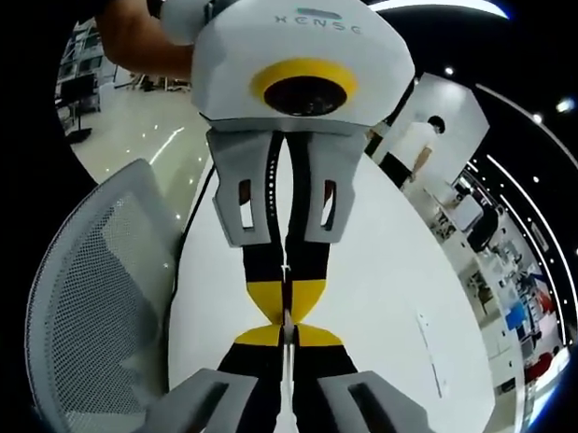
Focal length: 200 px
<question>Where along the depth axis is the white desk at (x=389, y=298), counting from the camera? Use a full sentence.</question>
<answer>From the lens, the white desk at (x=389, y=298) is about 40.9 cm away.</answer>
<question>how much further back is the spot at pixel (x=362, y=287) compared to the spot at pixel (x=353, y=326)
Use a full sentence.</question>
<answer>From the camera, the spot at pixel (x=362, y=287) is more distant than the spot at pixel (x=353, y=326) by 7.8 cm.</answer>
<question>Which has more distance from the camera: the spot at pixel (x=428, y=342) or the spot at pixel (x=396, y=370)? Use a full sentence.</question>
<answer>Out of the spot at pixel (x=396, y=370) and the spot at pixel (x=428, y=342), the one further from the camera is the spot at pixel (x=428, y=342).</answer>
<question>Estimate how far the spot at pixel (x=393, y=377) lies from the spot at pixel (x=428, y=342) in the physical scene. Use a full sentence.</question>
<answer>The estimated distance from the spot at pixel (x=393, y=377) to the spot at pixel (x=428, y=342) is 18.0 cm.</answer>
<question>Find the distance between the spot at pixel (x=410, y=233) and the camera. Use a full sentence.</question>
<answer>The scene depth at the spot at pixel (x=410, y=233) is 70.8 cm.</answer>
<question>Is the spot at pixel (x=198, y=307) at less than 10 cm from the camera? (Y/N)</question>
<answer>N</answer>
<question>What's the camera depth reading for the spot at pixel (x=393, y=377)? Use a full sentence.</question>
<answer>In this image, the depth of the spot at pixel (x=393, y=377) is roughly 25.7 cm.</answer>
